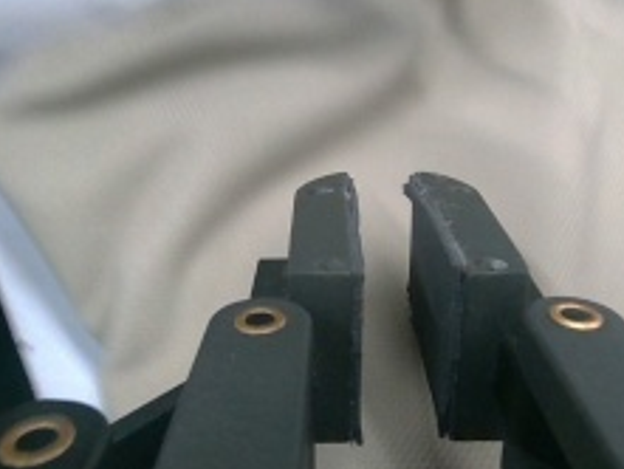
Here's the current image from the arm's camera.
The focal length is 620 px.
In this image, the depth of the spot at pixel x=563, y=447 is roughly 2.3 inches.
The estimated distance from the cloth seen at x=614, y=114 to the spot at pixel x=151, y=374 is 5.4 inches.
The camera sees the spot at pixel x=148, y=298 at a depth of 5.5 inches.
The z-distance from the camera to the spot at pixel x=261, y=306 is 3.0 inches.
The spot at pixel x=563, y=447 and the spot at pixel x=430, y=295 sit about 1.5 inches from each other.
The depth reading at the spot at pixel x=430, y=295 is 3.7 inches.
